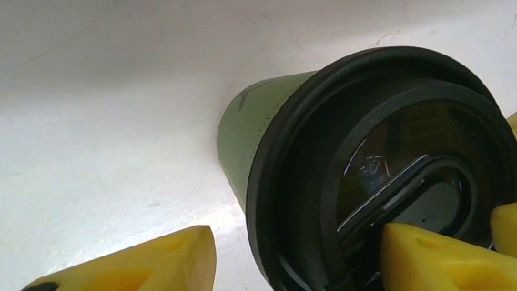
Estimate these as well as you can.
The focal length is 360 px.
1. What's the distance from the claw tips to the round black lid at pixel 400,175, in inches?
approximately 1.3 in
